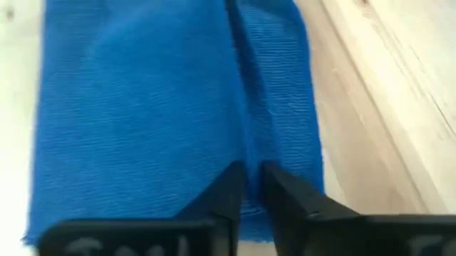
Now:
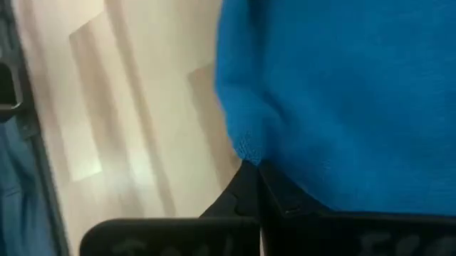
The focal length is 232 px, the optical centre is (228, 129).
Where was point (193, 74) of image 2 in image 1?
out of view
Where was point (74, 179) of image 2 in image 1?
out of view
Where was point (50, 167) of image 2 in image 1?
out of view
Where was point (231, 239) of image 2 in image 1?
on the gripper
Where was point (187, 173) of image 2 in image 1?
out of view
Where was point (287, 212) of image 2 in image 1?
on the gripper
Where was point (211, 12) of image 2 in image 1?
out of view
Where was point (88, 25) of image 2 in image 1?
out of view
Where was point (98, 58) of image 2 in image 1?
out of view
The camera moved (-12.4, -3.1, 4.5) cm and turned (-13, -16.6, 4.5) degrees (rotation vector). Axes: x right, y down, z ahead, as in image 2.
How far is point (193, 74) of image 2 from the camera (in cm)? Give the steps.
Same point in image 1: out of view, so can't triangulate
Estimated depth ≈ 14.5 cm
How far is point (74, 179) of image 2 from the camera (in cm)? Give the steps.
Same point in image 1: out of view, so can't triangulate
Estimated depth ≈ 18.4 cm
